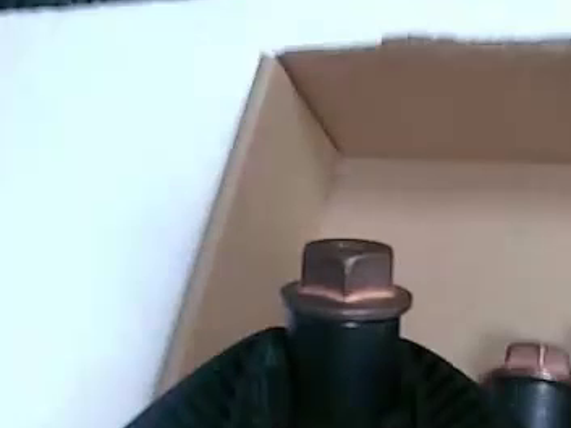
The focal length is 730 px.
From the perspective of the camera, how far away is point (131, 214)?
25.9cm

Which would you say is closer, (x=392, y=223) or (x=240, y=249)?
(x=240, y=249)

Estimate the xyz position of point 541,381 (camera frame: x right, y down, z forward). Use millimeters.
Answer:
(58, 38, 160)

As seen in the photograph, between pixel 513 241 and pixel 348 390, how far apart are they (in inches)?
3.80

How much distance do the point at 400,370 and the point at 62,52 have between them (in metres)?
0.238

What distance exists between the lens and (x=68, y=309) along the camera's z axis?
9.79 inches

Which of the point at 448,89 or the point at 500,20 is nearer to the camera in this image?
the point at 448,89

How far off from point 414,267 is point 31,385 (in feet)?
0.418

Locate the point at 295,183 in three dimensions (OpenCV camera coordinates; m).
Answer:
(0.003, -0.009, 0.210)

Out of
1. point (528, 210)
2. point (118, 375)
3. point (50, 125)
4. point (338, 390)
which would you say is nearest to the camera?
point (338, 390)

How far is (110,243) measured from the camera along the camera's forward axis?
25.6 cm

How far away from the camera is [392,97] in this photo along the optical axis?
0.201 m

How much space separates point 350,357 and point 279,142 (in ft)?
0.300

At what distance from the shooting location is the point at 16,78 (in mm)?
318

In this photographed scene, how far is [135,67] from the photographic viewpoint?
0.296 metres

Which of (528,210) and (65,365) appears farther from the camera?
(65,365)

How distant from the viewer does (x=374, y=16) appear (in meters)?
0.262

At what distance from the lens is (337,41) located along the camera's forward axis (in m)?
0.263

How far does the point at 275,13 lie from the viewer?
281 mm

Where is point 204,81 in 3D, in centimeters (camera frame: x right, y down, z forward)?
(-3.0, -4.9, 27.8)

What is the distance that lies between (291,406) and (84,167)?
6.95 inches

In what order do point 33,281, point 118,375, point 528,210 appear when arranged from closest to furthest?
point 528,210, point 118,375, point 33,281

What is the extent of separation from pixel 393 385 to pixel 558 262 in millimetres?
87
